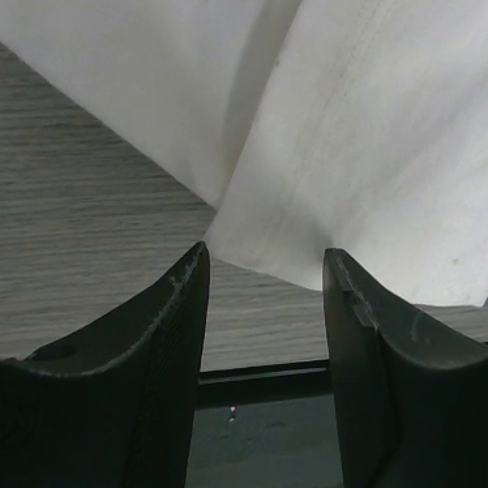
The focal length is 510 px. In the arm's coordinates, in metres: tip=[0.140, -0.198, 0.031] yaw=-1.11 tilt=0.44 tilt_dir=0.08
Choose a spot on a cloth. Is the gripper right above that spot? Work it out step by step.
Cloth: pixel (371, 67)
Spot straight below the gripper: (263, 242)
Offset right in the picture ≈ 0.026 m
Offset up in the picture ≈ 0.054 m
Picture right, in the arm's axes = (cos(yaw), sin(yaw)) = (cos(-1.11), sin(-1.11)) = (0.445, -0.896)
Picture up, in the arm's axes = (-sin(yaw), cos(yaw)) = (0.896, 0.445)
Move = offset right × picture right + offset up × picture up = 0.026 × (0.445, -0.896) + 0.054 × (0.896, 0.445) = (0.060, 0.001) m
Target = tip + move = (0.140, -0.198) + (0.060, 0.001) = (0.200, -0.197) m
Distance to move = √(0.060² + 0.001²) = 0.060 m
Lined up (within 0.02 m)? 0.060 ≥ 0.02, so no
